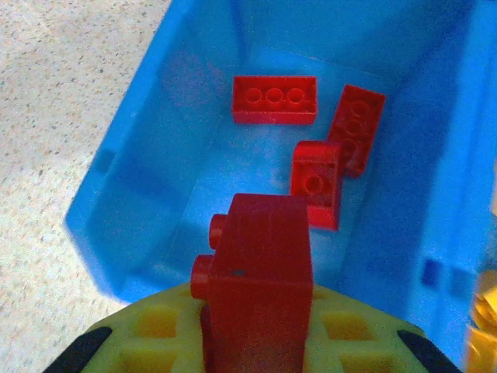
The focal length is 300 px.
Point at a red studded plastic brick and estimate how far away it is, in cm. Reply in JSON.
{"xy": [276, 100], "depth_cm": 23.3}
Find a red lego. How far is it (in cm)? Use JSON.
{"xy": [254, 284], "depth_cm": 5.6}
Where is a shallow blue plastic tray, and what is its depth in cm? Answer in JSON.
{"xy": [173, 159], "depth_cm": 18.8}
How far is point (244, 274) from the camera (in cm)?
5.7
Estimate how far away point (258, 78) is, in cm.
23.3
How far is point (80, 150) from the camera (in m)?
0.259
